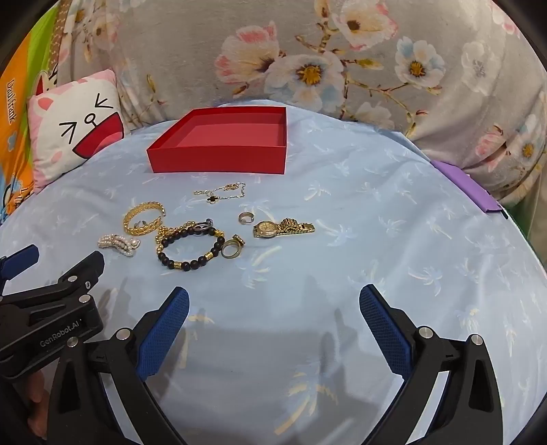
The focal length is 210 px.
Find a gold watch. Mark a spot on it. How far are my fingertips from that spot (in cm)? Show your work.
Where the fingertips would meet: at (276, 288), depth ≈ 12.9 cm
Gold watch: at (266, 229), depth ≈ 21.8 cm
Forward = object depth - fingertip depth = 21.8 - 12.9 = 8.9 cm
Right of the fingertips ≈ -1.0 cm
Down from the fingertips ≈ -3.7 cm
Straight-line distance = √(forward² + right² + down²) = √(8.9² + (-1.0)² + (-3.7)²) = 9.7 cm
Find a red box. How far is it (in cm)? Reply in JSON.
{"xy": [245, 139], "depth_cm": 42.1}
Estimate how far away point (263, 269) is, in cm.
18.5
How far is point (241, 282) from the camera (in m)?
0.172
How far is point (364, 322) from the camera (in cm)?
14.5
